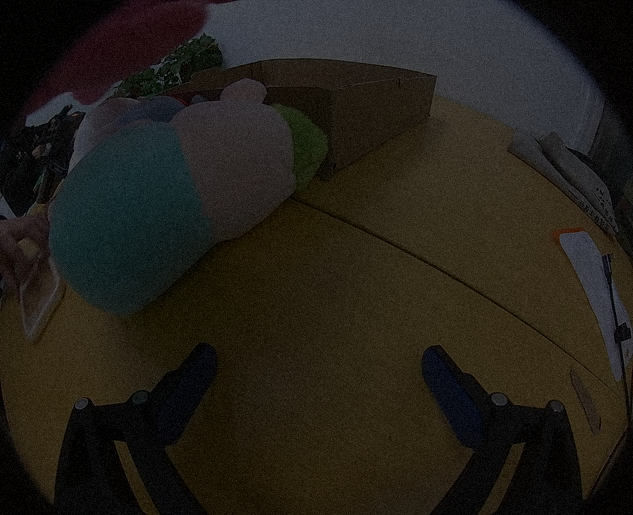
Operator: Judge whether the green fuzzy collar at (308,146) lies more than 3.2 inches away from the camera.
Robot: yep
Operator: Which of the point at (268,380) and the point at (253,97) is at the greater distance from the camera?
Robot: the point at (253,97)
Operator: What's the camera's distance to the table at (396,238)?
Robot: 6.3 inches
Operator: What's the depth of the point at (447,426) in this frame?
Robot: 3.5 inches
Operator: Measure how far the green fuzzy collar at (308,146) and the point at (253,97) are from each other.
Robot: 2.3 inches
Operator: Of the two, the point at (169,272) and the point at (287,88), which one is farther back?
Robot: the point at (287,88)
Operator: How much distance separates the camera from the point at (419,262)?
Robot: 5.8 inches
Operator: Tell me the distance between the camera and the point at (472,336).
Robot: 4.6 inches
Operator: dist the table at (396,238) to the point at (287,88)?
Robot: 5.6 inches
